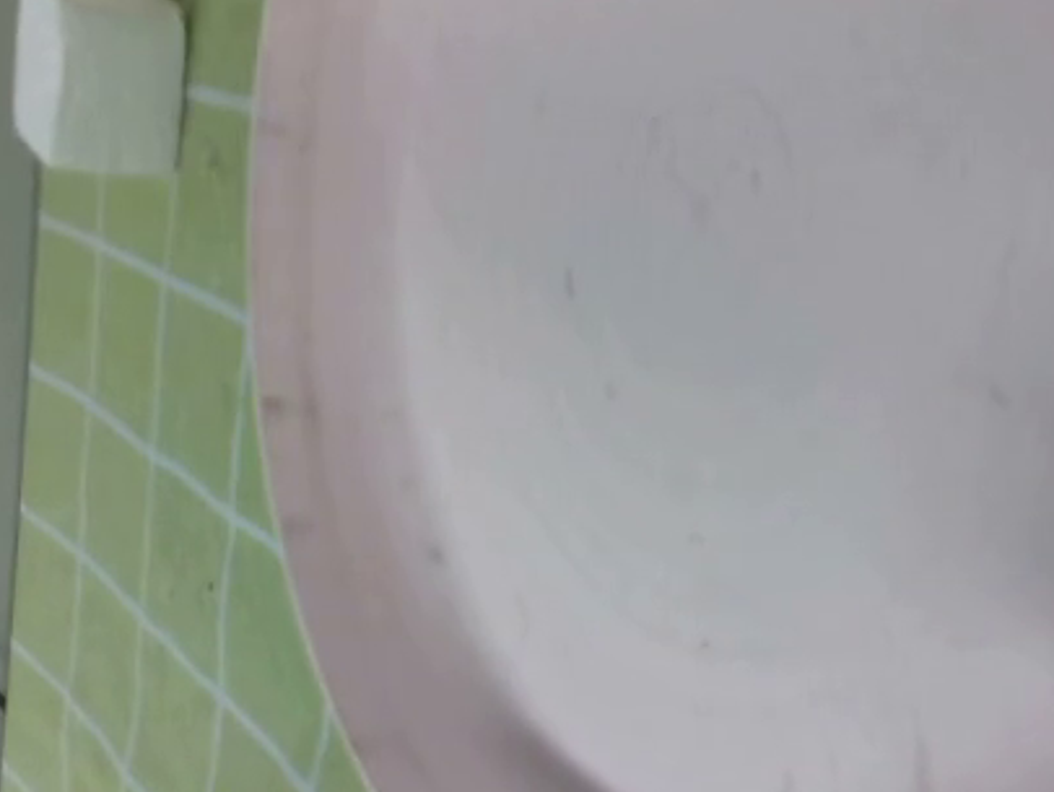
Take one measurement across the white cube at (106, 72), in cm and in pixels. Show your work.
Physical size ≈ 3.4 cm
Opposite edges: (16, 72), (183, 72)
Size in pixels = 183 - 16 = 167 px
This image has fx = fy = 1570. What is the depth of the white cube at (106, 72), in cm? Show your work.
Distance = focal length * physical size / size in pixels = 1570 * 3.4 / 167 = 32.0 cm
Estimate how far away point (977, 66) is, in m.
0.15
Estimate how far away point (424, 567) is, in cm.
24.3
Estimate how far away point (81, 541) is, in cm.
39.5
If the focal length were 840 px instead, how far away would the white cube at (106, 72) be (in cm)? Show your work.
Distance = focal length * physical size / size in pixels = 840 * 3.4 / 167 = 17.1 cm
